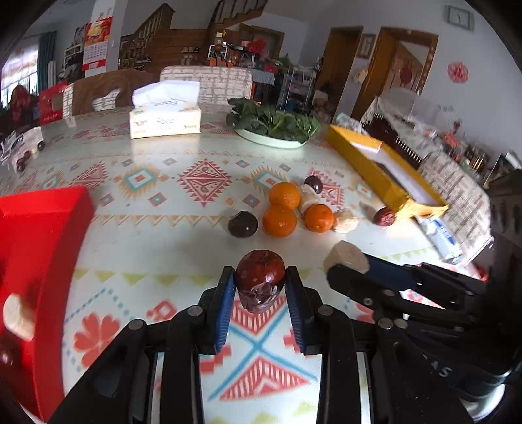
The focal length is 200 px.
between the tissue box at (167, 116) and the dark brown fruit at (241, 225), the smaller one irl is the dark brown fruit.
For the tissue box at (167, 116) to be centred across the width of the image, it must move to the right.
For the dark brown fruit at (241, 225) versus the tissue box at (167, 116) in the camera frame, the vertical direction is down.
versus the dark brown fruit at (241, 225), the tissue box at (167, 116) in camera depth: farther
